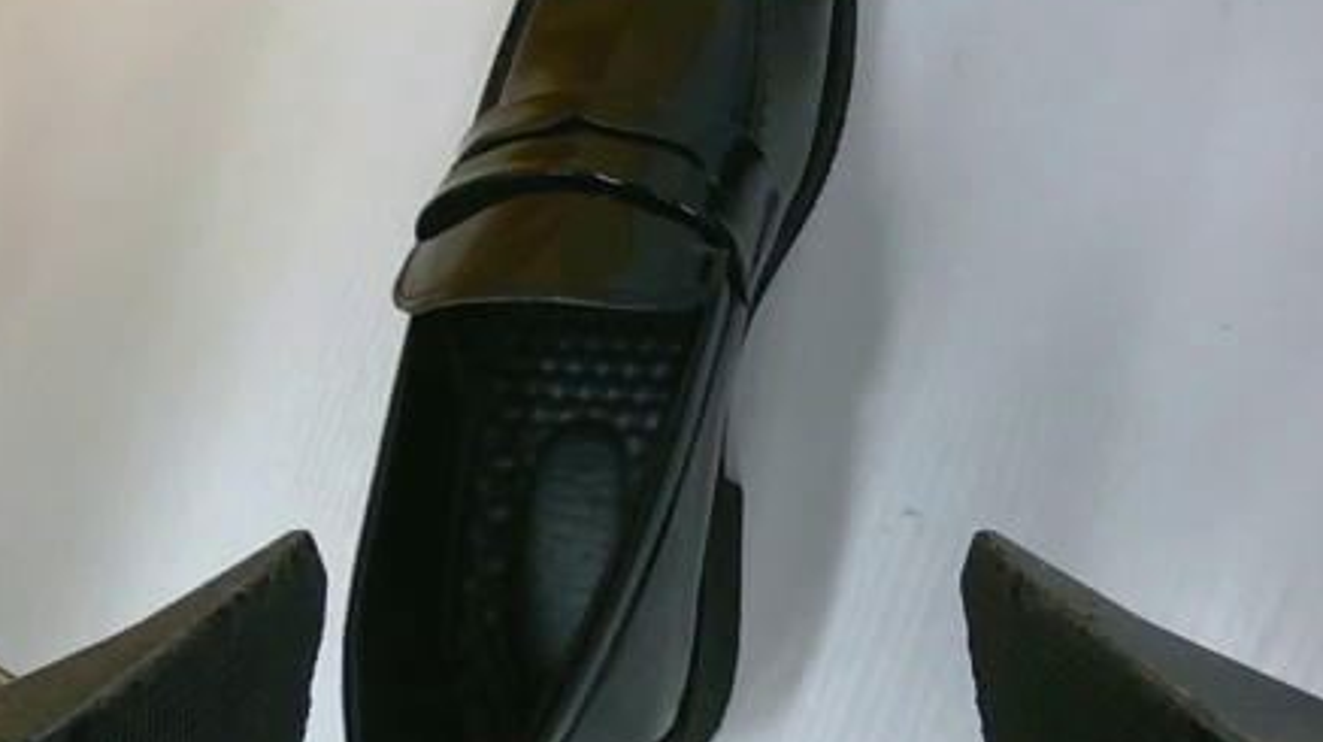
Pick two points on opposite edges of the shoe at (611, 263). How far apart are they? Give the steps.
Real size ≈ 8.4 cm
Endpoints: (416, 223), (763, 294)
Size in the image = √((763 - 416)² + (294 - 223)²) = 354 px
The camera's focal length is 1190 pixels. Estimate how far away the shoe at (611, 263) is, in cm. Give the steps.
Distance from the camera = focal length · real size / size in the image = 1190 · 8.4 / 354 = 28.2 cm
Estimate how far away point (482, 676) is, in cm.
27.2
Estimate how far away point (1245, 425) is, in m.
0.287
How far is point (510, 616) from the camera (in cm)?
27.8
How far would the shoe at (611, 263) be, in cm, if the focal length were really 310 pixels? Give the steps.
Distance from the camera = focal length · real size / size in the image = 310 · 8.4 / 354 = 7.4 cm
